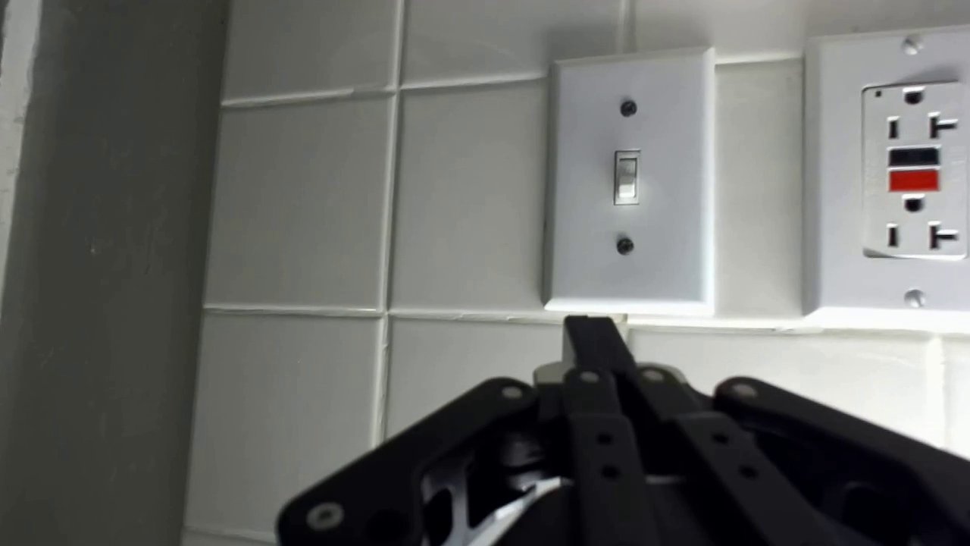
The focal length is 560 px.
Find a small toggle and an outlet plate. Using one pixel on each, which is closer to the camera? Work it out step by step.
Small toggle: at (627, 177), depth ~ 23.4 cm
Outlet plate: at (914, 284), depth ~ 20.2 cm
Depths: 20.2 < 23.4
Closer to the camera: outlet plate
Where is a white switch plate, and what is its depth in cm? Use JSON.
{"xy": [630, 281], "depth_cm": 22.9}
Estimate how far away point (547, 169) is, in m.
0.249
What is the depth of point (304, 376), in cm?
27.2
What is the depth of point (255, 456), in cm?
27.4
